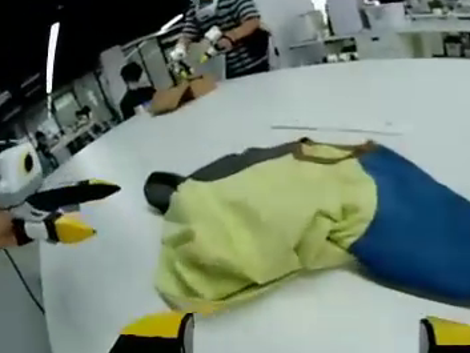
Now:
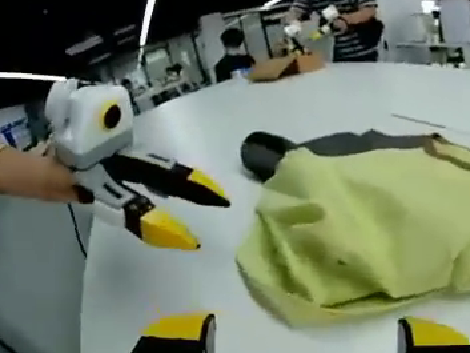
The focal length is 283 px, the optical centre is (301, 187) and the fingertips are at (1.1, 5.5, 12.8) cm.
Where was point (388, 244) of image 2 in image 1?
[255, 243]
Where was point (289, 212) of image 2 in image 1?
[178, 236]
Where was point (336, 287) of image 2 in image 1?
[220, 285]
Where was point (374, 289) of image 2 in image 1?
[248, 281]
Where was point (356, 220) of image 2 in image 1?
[228, 230]
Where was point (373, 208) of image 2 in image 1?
[244, 217]
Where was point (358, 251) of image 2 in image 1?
[225, 255]
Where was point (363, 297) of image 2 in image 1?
[242, 288]
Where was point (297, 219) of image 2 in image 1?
[182, 241]
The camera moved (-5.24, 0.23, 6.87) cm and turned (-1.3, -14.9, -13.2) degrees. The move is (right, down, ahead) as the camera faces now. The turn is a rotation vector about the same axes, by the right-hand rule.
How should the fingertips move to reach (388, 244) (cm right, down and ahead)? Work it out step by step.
Match in image 1: (255, 243)
Lens distortion: too large to triangulate
Estimated depth: about 18.5 cm
Right of the camera: about 5.9 cm
Down from the camera: about 3.9 cm
Offset = (right, down, depth) - fingertips = (5.9, 3.9, 18.5) - (1.1, 5.5, 12.8) = (4.8, -1.6, 5.7) cm
Between the fingers? no
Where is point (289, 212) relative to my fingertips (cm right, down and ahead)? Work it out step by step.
Match in image 1: (178, 236)
Lens distortion: too large to triangulate
Estimated depth: about 22.0 cm
Right of the camera = (x - centre x) * depth / focal length = (289 - 301) * 22.0 / 283 = -0.9 cm
Down from the camera = (y - centre y) * depth / focal length = (212 - 187) * 22.0 / 283 = 1.9 cm
Offset = (right, down, depth) - fingertips = (-0.9, 1.9, 22.0) - (1.1, 5.5, 12.8) = (-2.0, -3.6, 9.2) cm
Between the fingers? no
